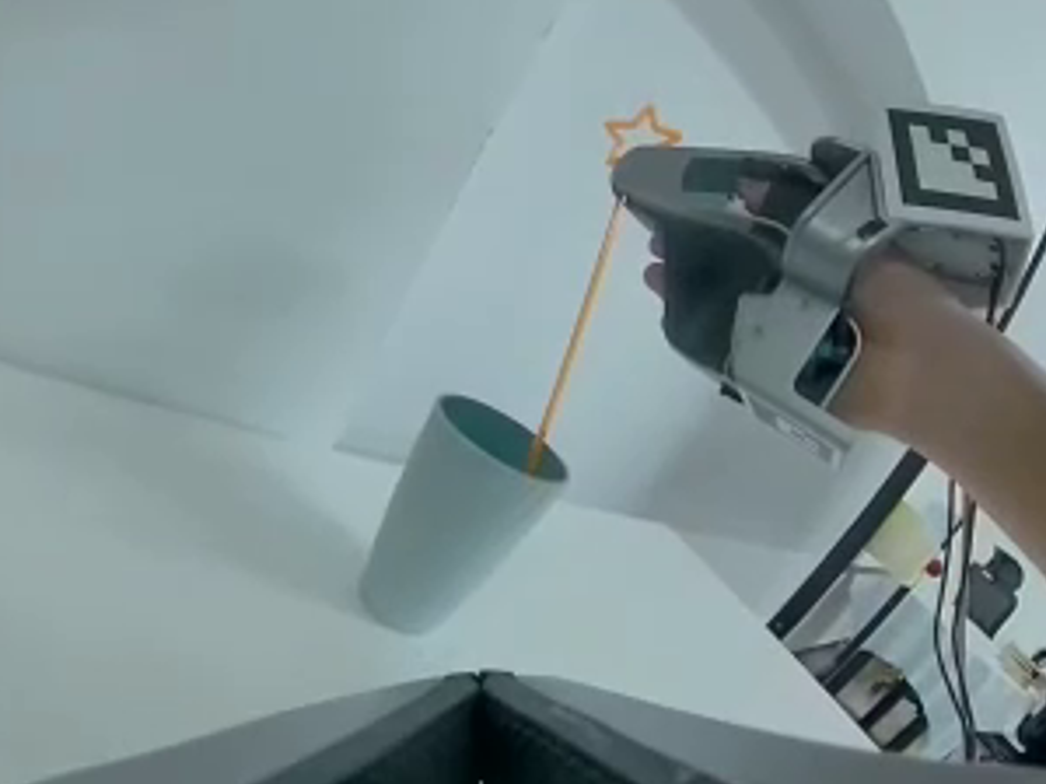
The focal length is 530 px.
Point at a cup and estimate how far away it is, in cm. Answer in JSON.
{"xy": [463, 509], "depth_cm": 24.1}
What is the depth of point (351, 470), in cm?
40.2
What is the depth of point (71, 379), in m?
0.31
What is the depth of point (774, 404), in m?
0.19
